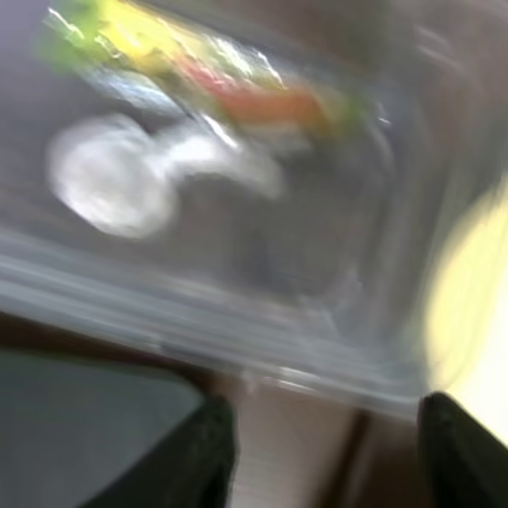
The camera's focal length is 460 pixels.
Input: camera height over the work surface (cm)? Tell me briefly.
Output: The camera is at 22.8 cm.
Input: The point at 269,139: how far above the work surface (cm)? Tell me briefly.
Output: Its height is 0.0 cm.
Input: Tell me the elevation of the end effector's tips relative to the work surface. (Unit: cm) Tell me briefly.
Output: I'd estimate 13.4 cm.
